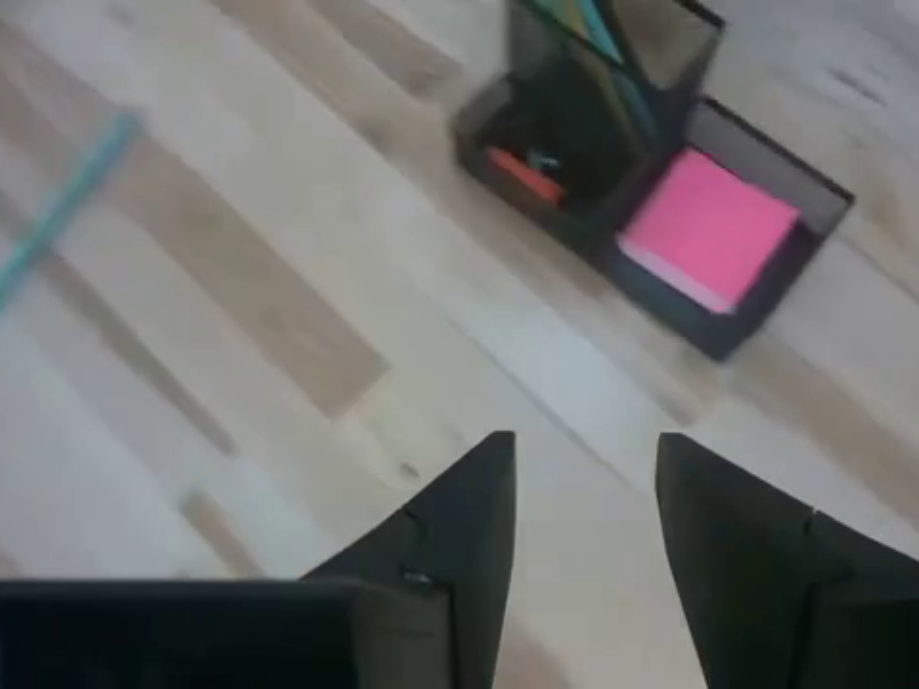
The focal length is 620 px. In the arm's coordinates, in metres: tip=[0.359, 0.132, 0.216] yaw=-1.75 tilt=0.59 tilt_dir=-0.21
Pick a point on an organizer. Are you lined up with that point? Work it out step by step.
Organizer: at (627, 148)
Spot straight below the gripper: (538, 482)
Error right in the picture: about 0.048 m
Error up in the picture: about 0.183 m
Picture right, in the arm's axes = (cos(yaw), sin(yaw)) = (cos(-1.75), sin(-1.75)) = (-0.178, -0.984)
Picture up, in the arm's axes = (-sin(yaw), cos(yaw)) = (0.984, -0.178)
Move = error right * picture right + error up * picture up = 0.048 * (-0.178, -0.984) + 0.183 * (0.984, -0.178) = (0.172, -0.080) m
Target = tip + move = (0.359, 0.132) + (0.172, -0.080) = (0.531, 0.052) m
Distance to move = sqrt(0.172^2 + (-0.080)^2) = 0.190 m
Lined up (within 0.02 m)? 0.190 >= 0.02, so no
